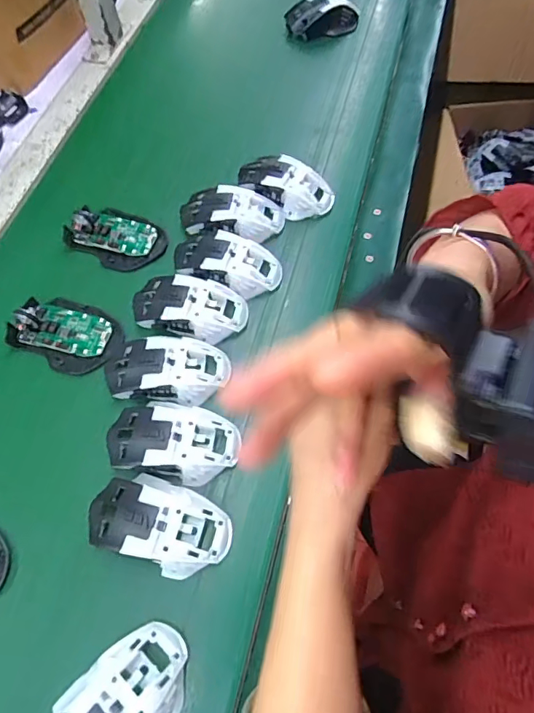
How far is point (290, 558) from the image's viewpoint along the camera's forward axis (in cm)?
23.7

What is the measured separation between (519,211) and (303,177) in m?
0.254

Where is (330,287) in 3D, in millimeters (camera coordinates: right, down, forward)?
(68, -75, 498)

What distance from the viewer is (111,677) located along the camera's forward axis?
0.319 meters

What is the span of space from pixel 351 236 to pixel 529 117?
95.7cm

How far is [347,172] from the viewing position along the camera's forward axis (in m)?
0.569

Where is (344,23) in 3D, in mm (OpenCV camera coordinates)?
(117, -501, 691)

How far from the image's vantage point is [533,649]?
216mm

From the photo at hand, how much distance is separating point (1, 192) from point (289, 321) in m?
0.402

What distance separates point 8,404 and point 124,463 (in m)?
0.147

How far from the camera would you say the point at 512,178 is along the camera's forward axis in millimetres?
1040

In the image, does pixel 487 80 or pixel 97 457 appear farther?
pixel 487 80

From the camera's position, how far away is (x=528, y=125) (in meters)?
1.174

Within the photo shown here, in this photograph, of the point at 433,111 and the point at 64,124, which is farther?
the point at 433,111

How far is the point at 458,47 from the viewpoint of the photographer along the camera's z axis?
101.0 cm

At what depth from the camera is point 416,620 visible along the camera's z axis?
38.7 cm

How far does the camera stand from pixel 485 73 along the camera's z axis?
1.058 metres

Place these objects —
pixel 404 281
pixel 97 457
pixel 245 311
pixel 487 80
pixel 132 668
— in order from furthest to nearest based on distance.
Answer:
1. pixel 487 80
2. pixel 245 311
3. pixel 97 457
4. pixel 132 668
5. pixel 404 281

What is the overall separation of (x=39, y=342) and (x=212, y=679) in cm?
33.8

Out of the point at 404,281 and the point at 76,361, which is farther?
the point at 76,361

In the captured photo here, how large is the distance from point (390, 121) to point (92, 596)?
0.642 meters

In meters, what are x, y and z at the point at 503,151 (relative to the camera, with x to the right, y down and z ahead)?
(0.544, -0.474, 1.062)

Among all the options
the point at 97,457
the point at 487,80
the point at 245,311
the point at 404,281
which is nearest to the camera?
the point at 404,281
